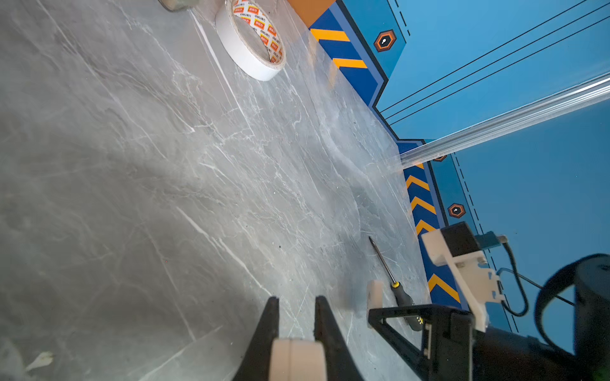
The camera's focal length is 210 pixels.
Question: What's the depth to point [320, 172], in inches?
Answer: 12.9 in from the camera.

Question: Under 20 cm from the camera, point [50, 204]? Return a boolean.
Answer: True

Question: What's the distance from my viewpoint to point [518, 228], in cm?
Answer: 57.8 cm from the camera.

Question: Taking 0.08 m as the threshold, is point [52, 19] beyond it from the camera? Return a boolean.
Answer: True

